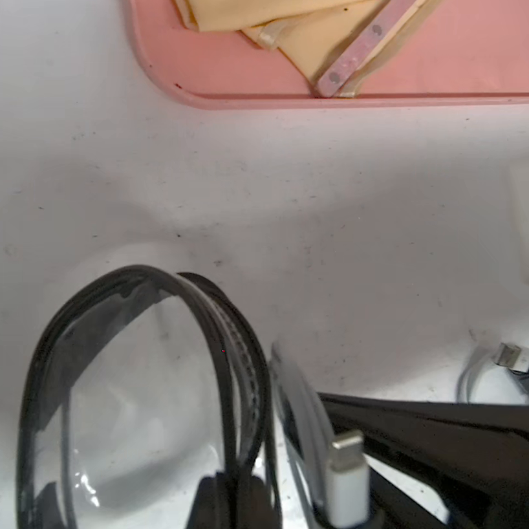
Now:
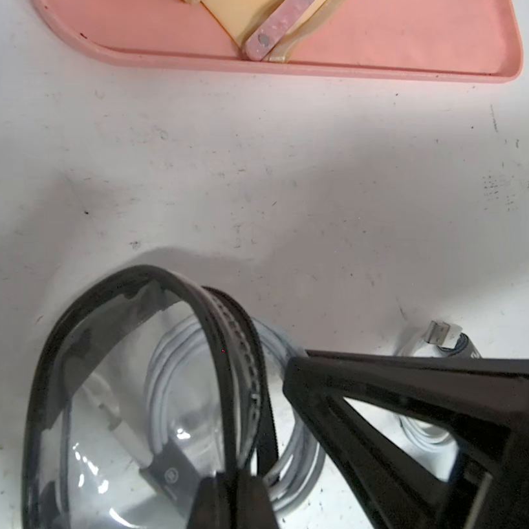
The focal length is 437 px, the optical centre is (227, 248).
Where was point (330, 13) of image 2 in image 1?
[399, 47]
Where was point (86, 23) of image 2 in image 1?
[181, 74]
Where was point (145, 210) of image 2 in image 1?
[227, 233]
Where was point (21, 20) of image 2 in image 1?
[129, 76]
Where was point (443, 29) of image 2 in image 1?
[518, 51]
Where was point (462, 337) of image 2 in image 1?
out of view
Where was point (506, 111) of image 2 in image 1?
out of view
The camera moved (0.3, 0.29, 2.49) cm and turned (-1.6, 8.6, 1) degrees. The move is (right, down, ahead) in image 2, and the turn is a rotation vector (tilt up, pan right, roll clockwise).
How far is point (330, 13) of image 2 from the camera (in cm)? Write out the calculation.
Match in image 1: (399, 47)
Lens distortion: small, but non-square pixels can throw off triangulation
Estimated depth: about 25.4 cm
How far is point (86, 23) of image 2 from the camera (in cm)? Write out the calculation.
Match in image 1: (181, 74)
Lens distortion: small, but non-square pixels can throw off triangulation
Estimated depth: about 18.6 cm
